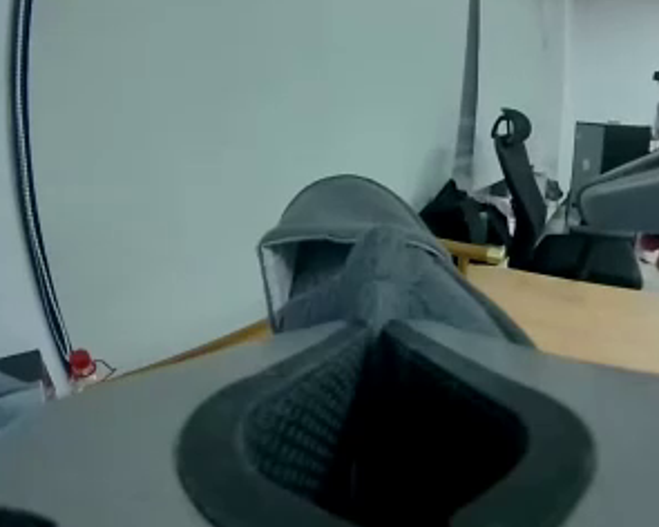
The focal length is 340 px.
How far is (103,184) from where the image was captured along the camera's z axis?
1.758 feet

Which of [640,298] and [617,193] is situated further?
[640,298]

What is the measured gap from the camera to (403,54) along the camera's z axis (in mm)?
1001

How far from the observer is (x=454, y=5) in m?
1.14

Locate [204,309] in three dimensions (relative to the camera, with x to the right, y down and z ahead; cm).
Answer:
(-28.1, 11.1, 77.9)

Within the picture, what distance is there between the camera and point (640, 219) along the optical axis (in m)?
0.13

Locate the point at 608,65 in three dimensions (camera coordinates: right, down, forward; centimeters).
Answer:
(312.3, -197.1, 250.9)

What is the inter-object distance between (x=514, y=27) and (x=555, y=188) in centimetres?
146.6

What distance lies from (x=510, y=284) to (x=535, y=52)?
7.417ft

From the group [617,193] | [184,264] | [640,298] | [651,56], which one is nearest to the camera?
[617,193]

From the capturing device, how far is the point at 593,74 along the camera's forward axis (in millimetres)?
2649

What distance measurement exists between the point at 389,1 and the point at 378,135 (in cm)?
47.1

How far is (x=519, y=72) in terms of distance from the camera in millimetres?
1884

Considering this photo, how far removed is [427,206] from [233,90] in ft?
3.05

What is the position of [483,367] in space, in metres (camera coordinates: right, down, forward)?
(0.038, 0.028, 0.083)

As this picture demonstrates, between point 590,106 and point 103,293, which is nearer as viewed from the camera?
point 103,293

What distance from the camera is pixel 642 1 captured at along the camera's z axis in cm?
197.2

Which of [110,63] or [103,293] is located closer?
[110,63]

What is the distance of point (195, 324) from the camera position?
77.3 cm

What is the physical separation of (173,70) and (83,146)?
0.701 feet

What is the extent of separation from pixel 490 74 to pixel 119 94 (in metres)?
1.82

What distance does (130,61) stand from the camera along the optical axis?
0.48 metres

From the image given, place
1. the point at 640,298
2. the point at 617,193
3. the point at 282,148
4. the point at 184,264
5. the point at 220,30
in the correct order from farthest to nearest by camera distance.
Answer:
1. the point at 640,298
2. the point at 282,148
3. the point at 184,264
4. the point at 220,30
5. the point at 617,193
